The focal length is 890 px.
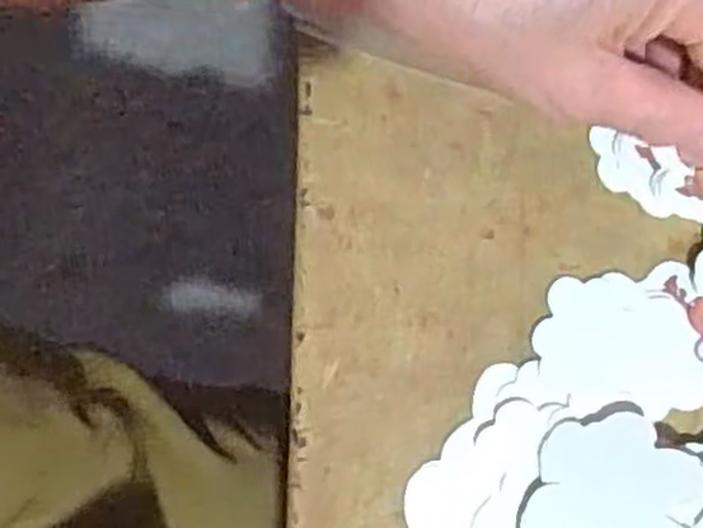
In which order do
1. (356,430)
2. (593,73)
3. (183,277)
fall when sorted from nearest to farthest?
(593,73) → (356,430) → (183,277)

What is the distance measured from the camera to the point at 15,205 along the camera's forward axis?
3.683ft

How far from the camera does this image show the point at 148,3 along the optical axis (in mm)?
1205

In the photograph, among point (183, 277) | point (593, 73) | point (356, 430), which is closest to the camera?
point (593, 73)

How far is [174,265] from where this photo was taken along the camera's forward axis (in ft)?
3.636

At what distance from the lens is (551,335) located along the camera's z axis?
0.988 ft

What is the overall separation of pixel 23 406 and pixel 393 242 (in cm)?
19.7

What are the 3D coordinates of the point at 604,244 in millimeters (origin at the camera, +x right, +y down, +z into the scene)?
(89, -7, 314)

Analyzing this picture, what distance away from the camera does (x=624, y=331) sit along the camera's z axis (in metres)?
0.302

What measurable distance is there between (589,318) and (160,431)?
200mm

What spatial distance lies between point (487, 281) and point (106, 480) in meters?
0.194

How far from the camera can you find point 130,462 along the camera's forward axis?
39.0 cm

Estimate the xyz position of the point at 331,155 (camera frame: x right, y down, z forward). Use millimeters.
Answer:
(-7, -37, 318)

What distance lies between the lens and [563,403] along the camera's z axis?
29.2cm

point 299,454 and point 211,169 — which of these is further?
point 211,169

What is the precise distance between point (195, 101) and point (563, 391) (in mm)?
968

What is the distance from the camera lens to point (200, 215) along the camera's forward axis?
1.131 metres

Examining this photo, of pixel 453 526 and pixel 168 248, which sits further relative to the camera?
pixel 168 248

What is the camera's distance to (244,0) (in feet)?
4.071

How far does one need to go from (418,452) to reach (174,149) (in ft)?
3.050

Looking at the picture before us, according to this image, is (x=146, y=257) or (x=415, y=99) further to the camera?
(x=146, y=257)

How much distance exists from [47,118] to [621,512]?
3.435ft

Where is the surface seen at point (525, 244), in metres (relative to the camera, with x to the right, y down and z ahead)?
(0.061, -0.006, 0.313)
